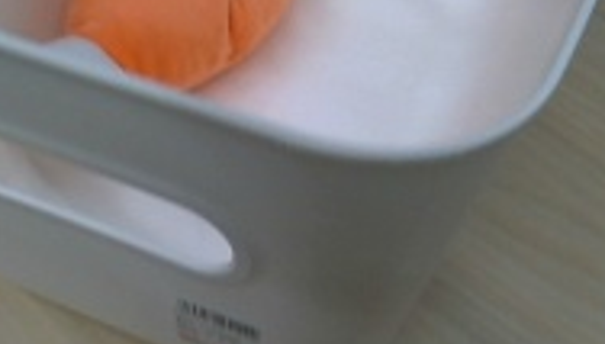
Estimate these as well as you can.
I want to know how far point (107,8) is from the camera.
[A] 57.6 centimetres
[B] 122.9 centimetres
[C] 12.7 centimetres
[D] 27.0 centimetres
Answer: D
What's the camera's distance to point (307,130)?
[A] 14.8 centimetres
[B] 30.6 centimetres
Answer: B
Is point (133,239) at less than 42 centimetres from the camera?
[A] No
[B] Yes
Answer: B
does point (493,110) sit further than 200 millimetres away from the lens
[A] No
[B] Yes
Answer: B
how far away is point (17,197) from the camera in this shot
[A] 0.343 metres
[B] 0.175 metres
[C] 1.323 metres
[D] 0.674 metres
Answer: B
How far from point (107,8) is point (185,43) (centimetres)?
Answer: 3.2 centimetres
